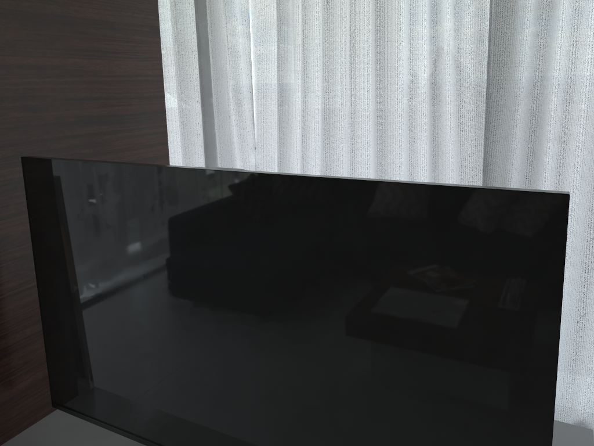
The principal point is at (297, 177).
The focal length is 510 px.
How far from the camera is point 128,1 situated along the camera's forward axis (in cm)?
170

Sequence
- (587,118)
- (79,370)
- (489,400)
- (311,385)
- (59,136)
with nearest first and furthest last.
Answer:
1. (489,400)
2. (311,385)
3. (79,370)
4. (59,136)
5. (587,118)

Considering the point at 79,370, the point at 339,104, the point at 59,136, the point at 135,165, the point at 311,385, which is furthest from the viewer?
the point at 339,104

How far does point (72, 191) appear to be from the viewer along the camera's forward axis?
1229 millimetres

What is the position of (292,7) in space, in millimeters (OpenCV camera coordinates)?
(-20, -779, 2359)

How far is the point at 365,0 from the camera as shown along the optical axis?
223cm

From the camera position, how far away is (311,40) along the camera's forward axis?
92.8 inches

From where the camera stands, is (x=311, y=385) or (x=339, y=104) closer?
(x=311, y=385)

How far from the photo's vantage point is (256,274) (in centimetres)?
101

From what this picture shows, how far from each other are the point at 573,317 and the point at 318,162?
1247 millimetres

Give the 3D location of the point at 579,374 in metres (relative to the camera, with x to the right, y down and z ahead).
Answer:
(1.11, 0.77, 2.01)

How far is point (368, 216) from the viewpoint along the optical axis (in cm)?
88

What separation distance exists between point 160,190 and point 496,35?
1461 millimetres

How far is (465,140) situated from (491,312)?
1.38 metres

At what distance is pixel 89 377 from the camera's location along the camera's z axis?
52.2 inches

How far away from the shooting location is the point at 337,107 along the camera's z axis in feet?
7.68

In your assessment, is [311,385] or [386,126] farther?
[386,126]

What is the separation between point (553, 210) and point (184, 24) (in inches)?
90.5

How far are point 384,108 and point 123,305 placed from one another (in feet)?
4.58

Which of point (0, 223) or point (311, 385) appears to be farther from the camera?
point (0, 223)

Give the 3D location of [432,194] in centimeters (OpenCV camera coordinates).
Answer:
(22, 3, 82)

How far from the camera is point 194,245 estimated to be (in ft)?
3.53

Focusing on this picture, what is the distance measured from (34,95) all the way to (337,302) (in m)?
1.04
